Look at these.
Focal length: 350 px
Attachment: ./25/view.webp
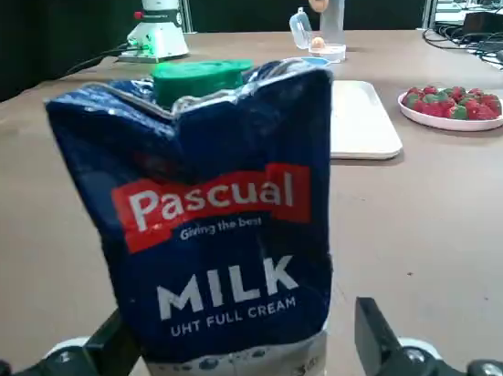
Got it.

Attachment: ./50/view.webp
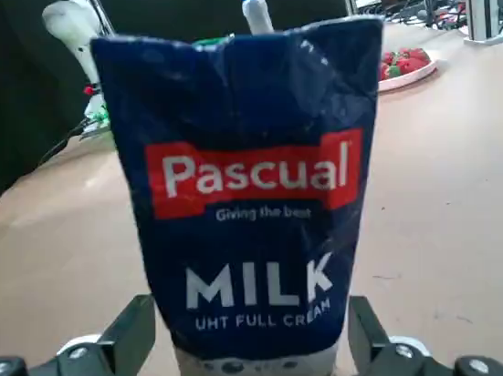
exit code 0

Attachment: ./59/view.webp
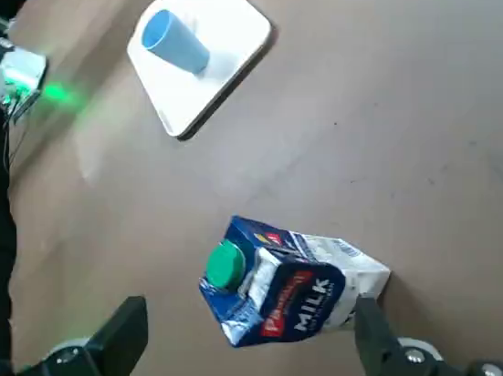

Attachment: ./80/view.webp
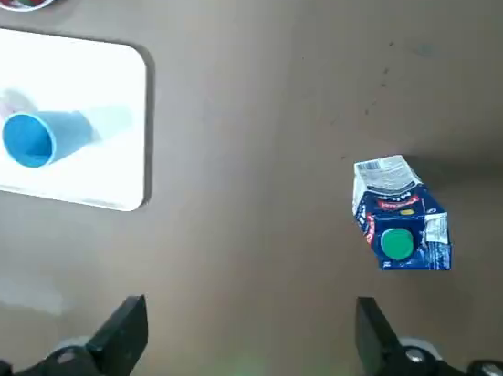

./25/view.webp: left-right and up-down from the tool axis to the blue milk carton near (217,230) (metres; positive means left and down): [0.007, -0.046]
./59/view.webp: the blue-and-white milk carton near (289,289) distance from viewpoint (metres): 0.242
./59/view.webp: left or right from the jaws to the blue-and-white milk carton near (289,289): right
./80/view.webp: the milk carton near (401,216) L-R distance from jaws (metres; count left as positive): -0.138
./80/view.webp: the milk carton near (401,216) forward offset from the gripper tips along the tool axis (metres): 0.205
